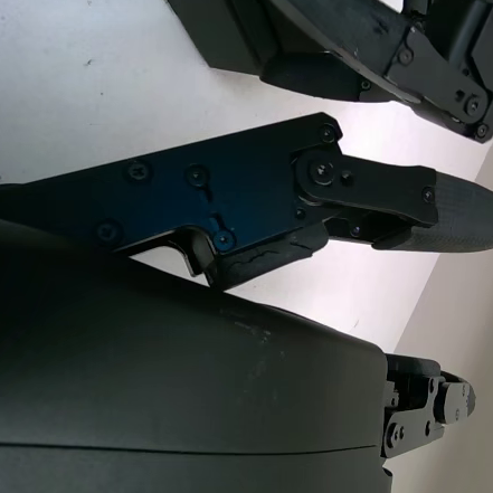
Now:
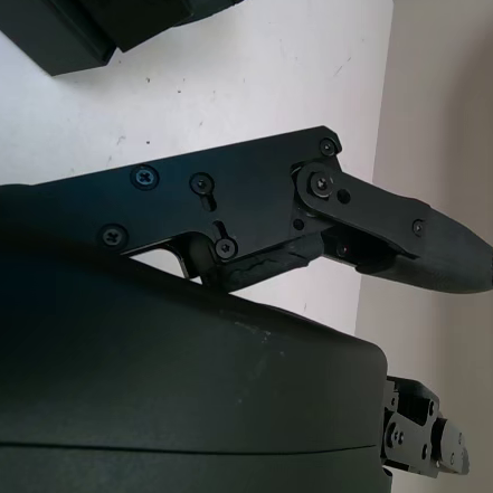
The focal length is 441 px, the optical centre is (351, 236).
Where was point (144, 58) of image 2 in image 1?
hidden
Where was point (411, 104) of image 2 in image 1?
out of view
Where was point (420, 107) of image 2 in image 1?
out of view
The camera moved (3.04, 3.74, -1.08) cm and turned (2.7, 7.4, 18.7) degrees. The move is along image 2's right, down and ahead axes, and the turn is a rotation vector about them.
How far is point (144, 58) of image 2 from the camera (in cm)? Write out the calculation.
In image 1: hidden, so can't triangulate
Depth by eye ≈ 27.1 cm
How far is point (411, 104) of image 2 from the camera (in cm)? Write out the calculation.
In image 1: out of view, so can't triangulate
Depth by eye ≈ 90.9 cm
